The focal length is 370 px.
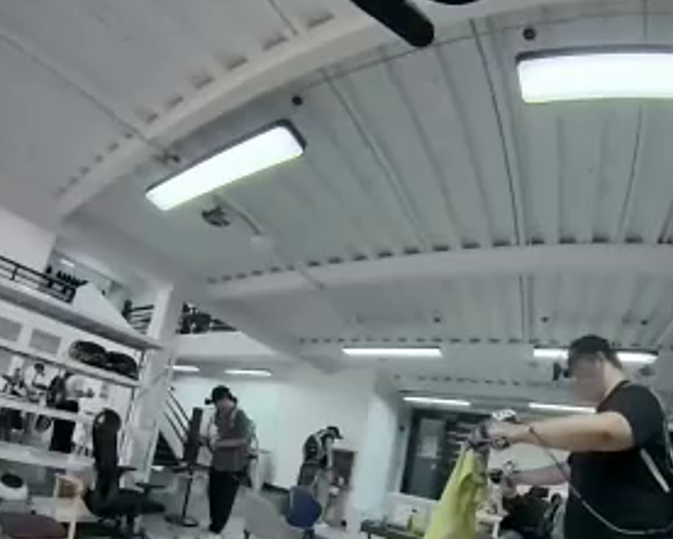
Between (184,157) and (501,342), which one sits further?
(501,342)

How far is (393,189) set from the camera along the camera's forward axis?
2596mm

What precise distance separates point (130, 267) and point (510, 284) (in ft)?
12.223

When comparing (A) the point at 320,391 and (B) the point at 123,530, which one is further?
(A) the point at 320,391

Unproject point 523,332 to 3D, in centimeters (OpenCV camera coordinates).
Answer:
(222.1, 64.0, 418.0)

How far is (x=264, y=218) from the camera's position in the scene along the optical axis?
3.116m

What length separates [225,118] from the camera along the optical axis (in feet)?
7.296

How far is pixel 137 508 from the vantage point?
82.51 inches

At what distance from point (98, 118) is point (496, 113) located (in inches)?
91.81

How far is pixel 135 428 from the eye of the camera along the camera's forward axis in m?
2.967

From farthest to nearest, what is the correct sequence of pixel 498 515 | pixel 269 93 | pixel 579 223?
pixel 498 515
pixel 579 223
pixel 269 93

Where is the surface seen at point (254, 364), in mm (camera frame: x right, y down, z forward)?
(-1204, 1365, 5194)

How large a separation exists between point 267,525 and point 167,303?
2763 millimetres

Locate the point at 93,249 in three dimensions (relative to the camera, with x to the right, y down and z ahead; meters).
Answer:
(-2.359, -0.331, 3.289)

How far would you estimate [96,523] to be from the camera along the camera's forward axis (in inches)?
88.10

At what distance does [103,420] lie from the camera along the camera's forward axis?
2199mm

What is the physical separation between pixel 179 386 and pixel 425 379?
388.0cm

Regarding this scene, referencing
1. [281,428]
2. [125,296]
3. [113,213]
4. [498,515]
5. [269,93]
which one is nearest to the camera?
[269,93]

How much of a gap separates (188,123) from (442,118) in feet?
4.424

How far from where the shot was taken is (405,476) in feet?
15.657

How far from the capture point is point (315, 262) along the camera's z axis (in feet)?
11.926

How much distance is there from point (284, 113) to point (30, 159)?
6.867 ft

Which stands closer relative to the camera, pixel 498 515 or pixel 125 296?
pixel 498 515
